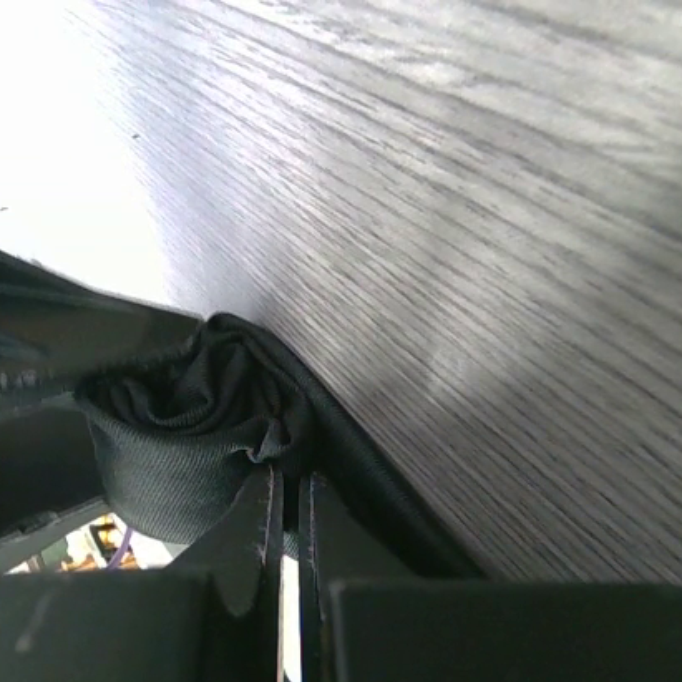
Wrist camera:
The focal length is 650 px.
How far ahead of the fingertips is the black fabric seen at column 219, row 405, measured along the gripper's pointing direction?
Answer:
1cm.
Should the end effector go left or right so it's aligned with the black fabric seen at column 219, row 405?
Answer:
Left.
